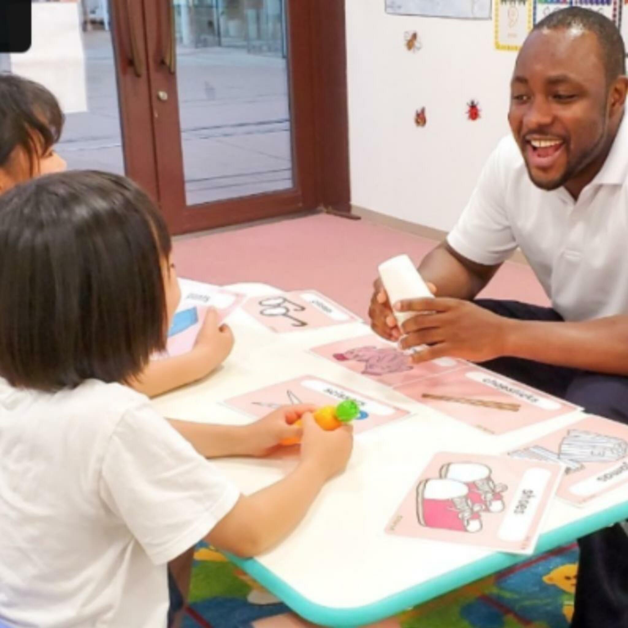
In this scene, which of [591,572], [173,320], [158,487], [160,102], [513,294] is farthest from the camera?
[160,102]

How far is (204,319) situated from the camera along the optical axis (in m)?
1.64

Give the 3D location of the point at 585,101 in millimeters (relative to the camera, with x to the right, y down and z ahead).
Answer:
(474, -371, 1705)

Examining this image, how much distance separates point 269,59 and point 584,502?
154 inches

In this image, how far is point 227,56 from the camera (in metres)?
4.71

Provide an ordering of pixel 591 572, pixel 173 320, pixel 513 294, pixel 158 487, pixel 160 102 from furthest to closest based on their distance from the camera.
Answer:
1. pixel 160 102
2. pixel 513 294
3. pixel 173 320
4. pixel 591 572
5. pixel 158 487

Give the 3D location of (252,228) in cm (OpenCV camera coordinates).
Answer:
(-29, -41, 464)

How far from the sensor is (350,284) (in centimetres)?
371

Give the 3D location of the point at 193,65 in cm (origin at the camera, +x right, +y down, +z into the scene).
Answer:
(-55, -114, 448)

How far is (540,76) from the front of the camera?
1704 mm

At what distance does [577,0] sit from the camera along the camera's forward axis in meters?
3.39

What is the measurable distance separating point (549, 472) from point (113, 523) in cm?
49

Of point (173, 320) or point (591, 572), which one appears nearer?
point (591, 572)

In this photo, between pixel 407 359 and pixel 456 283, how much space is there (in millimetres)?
506

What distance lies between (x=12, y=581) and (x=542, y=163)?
1.18 meters

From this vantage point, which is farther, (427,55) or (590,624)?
(427,55)

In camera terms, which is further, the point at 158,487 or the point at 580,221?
the point at 580,221

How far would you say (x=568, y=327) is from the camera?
1.58 m

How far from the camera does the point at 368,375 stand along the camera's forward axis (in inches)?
57.3

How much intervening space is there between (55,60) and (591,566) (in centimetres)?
328

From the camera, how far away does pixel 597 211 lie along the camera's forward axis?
1757 millimetres

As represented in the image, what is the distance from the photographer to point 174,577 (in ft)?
4.14

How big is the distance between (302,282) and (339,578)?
2828 millimetres
